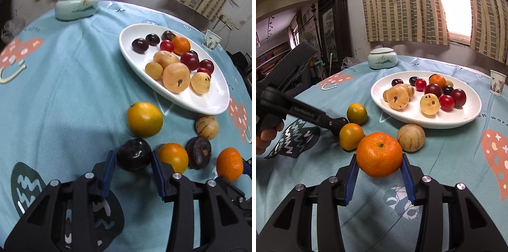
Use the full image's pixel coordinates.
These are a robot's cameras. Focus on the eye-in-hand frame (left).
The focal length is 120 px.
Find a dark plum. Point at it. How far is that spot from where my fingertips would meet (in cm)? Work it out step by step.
Where the fingertips would meet: pixel (131, 153), depth ≈ 13.1 cm
Dark plum: pixel (133, 155), depth ≈ 10.7 cm
Forward = object depth - fingertip depth = 10.7 - 13.1 = -2.4 cm
Right of the fingertips ≈ 0.2 cm
Down from the fingertips ≈ -0.5 cm
Distance = √(forward² + right² + down²) = √((-2.4)² + 0.2² + (-0.5)²) = 2.5 cm
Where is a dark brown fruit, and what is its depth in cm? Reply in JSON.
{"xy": [199, 153], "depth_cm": 13.3}
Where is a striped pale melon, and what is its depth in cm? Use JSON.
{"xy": [206, 127], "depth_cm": 14.8}
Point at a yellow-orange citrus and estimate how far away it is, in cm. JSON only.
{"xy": [144, 119], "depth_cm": 11.9}
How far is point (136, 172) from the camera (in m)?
0.123
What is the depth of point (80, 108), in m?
0.132
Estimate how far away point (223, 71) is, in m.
0.299
